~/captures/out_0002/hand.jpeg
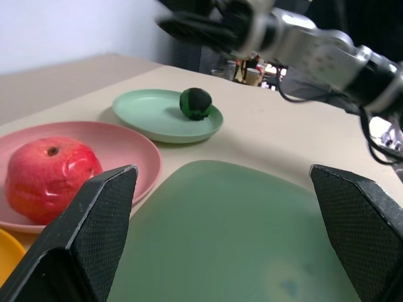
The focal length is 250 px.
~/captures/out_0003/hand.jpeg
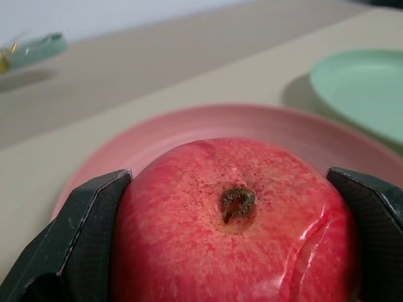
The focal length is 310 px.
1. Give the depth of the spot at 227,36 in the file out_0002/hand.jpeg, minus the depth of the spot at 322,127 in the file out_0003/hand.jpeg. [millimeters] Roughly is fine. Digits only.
39
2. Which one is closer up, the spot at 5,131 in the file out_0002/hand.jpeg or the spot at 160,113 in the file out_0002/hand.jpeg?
spot at 5,131 in the file out_0002/hand.jpeg
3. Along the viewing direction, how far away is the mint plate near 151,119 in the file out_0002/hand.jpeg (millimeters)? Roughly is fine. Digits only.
447
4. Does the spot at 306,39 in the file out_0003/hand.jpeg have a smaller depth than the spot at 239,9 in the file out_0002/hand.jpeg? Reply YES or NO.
NO
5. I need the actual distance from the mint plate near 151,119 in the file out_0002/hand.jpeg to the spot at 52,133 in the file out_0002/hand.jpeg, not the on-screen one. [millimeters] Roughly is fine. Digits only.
160
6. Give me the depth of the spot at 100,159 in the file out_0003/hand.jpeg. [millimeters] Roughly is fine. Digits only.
200
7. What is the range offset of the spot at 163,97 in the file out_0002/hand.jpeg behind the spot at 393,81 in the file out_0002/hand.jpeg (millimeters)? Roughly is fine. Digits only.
266
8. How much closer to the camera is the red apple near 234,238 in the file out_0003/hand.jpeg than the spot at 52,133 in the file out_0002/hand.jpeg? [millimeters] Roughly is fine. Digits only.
277
